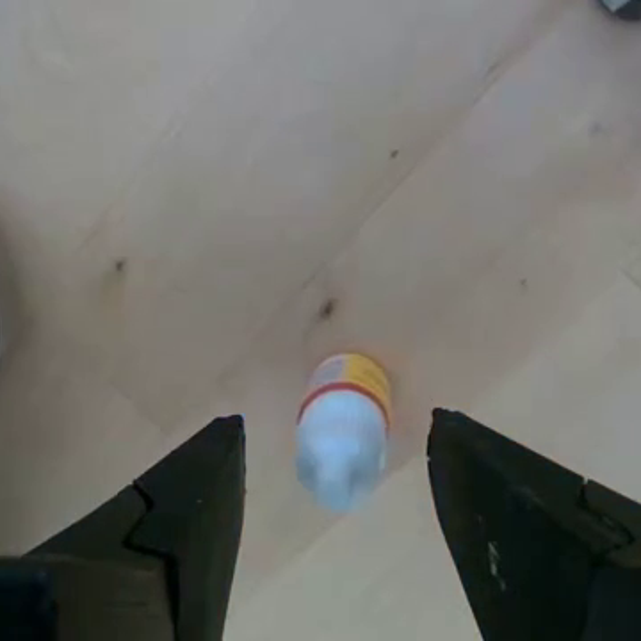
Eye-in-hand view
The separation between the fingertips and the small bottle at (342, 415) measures 5 mm.
